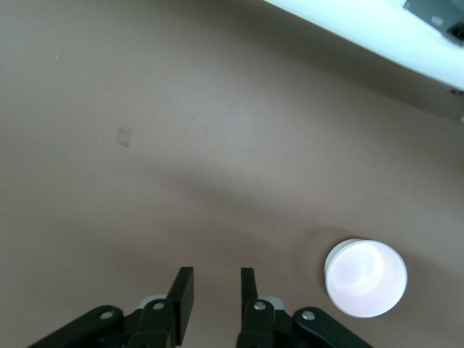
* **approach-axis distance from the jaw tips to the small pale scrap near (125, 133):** 296 millimetres
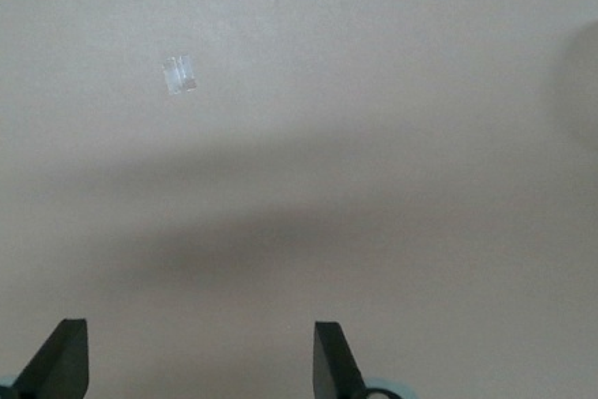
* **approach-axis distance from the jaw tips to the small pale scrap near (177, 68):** 293 millimetres
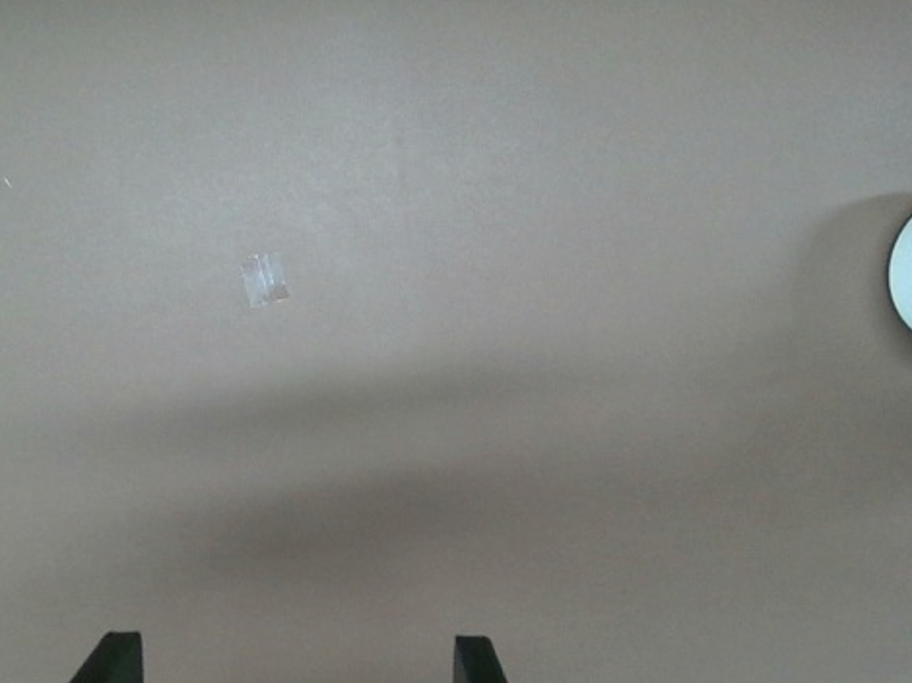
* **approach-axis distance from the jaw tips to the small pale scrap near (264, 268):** 298 millimetres
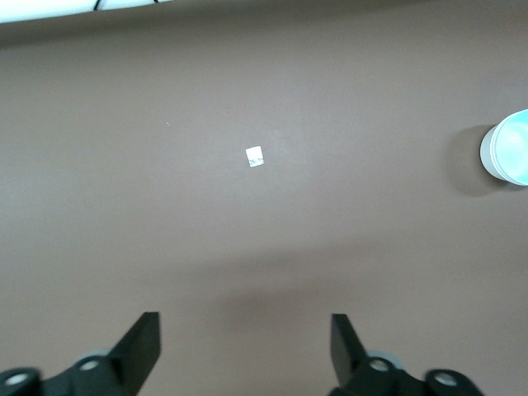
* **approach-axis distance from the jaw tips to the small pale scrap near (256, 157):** 397 millimetres
